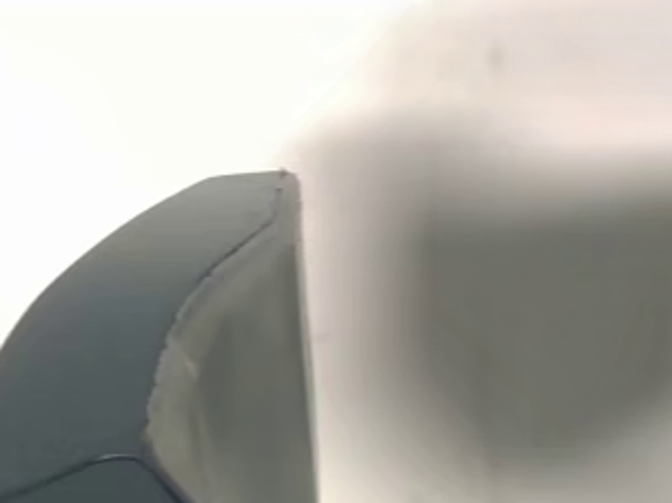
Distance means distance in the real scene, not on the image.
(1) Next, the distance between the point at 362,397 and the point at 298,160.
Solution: The point at 362,397 and the point at 298,160 are 7.5 cm apart.
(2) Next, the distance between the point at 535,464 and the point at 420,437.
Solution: The point at 535,464 and the point at 420,437 are 3.5 cm apart.
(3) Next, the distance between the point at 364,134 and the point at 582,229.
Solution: The point at 364,134 and the point at 582,229 are 6.3 cm apart.
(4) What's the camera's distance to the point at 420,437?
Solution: The point at 420,437 lies at roughly 26.2 cm from the camera.
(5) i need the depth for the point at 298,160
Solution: The z-distance from the camera to the point at 298,160 is 23.2 cm.
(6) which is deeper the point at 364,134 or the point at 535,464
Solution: Seen from the camera, of the point at 364,134 and the point at 535,464 the further one is the point at 535,464.
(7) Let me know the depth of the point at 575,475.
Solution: The camera sees the point at 575,475 at a depth of 26.2 cm.
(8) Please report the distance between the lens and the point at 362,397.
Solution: In camera coordinates, the point at 362,397 has a depth of 25.9 cm.
